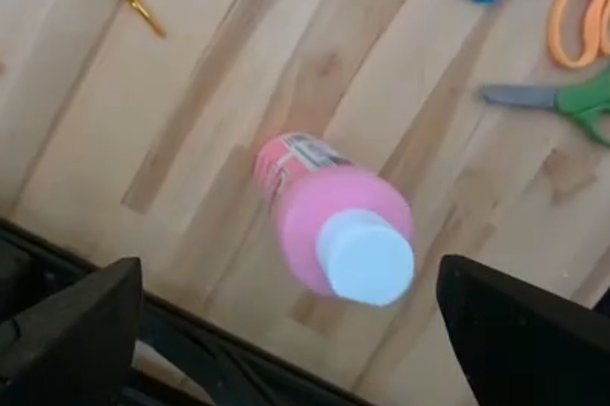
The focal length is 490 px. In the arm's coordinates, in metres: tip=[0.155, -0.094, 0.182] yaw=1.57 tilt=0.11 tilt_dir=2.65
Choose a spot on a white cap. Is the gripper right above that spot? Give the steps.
White cap: pixel (365, 254)
Where the gripper would land: (246, 141)
Error right in the image ≈ 0.027 m
Error up in the image ≈ -0.010 m
Image right, in the arm's axes = (cos(yaw), sin(yaw)) = (cos(1.57), sin(1.57)) = (0.001, 1.000)
Image up, in the arm's axes = (-sin(yaw), cos(yaw)) = (-1.000, 0.001)
Move = error right × image right + error up × image up = 0.027 × (0.001, 1.000) + (-0.010) × (-1.000, 0.001) = (0.010, 0.027) m
Target = tip + move = (0.155, -0.094) + (0.010, 0.027) = (0.165, -0.067) m
Length of the move = √(0.010² + 0.027²) = 0.029 m
Lined up (within 0.02 m)? 0.029 ≥ 0.02, so no
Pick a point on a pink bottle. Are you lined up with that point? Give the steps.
Pink bottle: pixel (341, 210)
Where the gripper would land: (246, 141)
Error right in the image ≈ 0.024 m
Error up in the image ≈ -0.002 m
Image right, in the arm's axes = (cos(yaw), sin(yaw)) = (cos(1.57), sin(1.57)) = (0.001, 1.000)
Image up, in the arm's axes = (-sin(yaw), cos(yaw)) = (-1.000, 0.001)
Move = error right × image right + error up × image up = 0.024 × (0.001, 1.000) + (-0.002) × (-1.000, 0.001) = (0.002, 0.024) m
Target = tip + move = (0.155, -0.094) + (0.002, 0.024) = (0.157, -0.070) m
Length of the move = √(0.002² + 0.024²) = 0.024 m
Lined up (within 0.02 m)? 0.024 ≥ 0.02, so no
